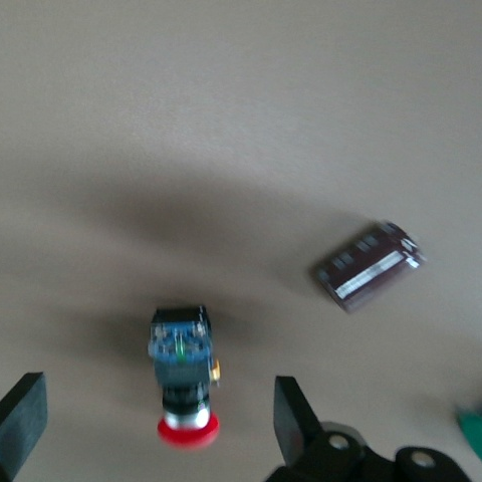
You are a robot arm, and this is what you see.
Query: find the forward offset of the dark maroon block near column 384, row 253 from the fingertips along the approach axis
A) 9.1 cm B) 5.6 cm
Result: B) 5.6 cm
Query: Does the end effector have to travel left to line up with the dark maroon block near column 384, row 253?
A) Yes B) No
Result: B) No
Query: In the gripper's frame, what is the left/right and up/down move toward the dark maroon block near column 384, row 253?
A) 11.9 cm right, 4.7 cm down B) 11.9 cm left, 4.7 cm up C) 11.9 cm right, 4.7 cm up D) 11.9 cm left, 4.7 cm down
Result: C) 11.9 cm right, 4.7 cm up
